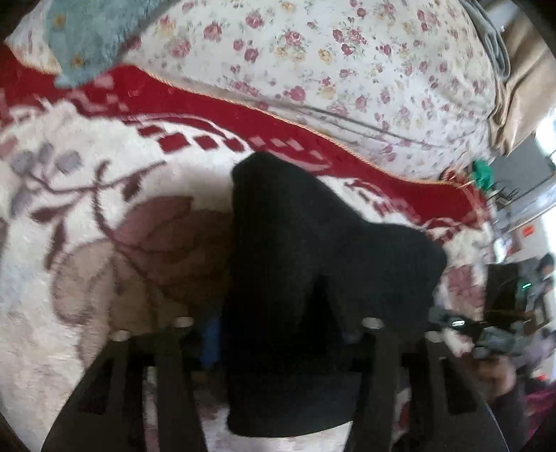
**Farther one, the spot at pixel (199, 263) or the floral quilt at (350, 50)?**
The floral quilt at (350, 50) is more distant.

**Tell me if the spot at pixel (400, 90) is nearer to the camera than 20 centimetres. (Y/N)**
N

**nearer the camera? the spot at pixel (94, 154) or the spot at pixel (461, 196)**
Pretty sure it's the spot at pixel (94, 154).

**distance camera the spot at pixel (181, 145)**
Depth: 17.4 centimetres.

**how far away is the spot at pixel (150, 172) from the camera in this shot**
Approximately 14.4 centimetres.

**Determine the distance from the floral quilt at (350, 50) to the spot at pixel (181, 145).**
About 30.9 centimetres, straight-line.

